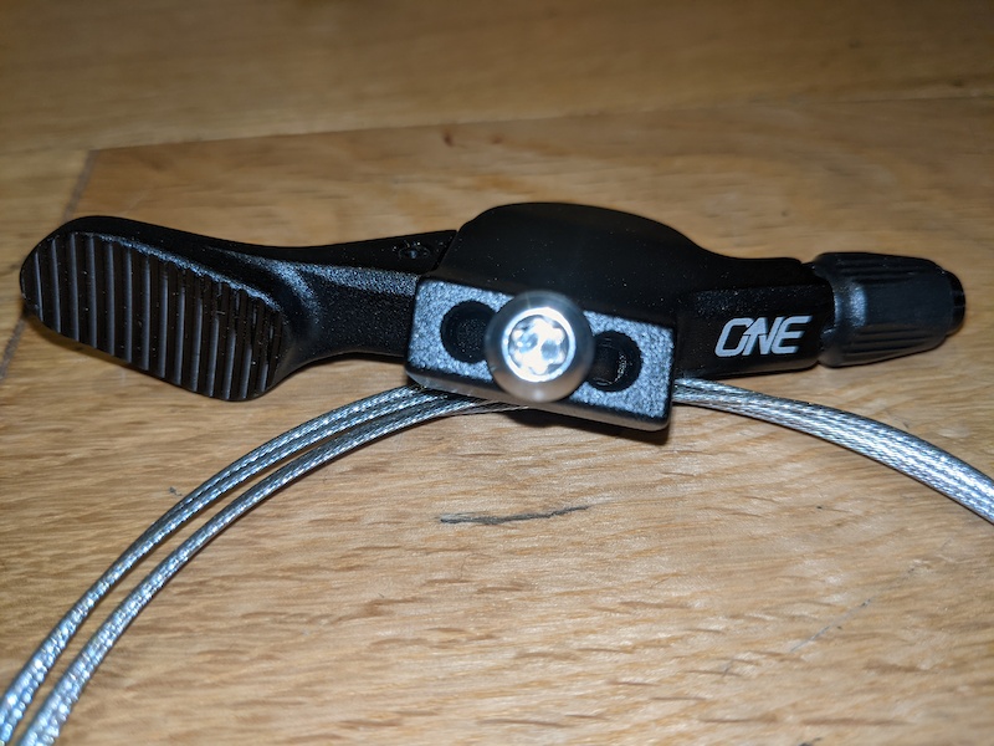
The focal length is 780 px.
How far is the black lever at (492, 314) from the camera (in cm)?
7.4
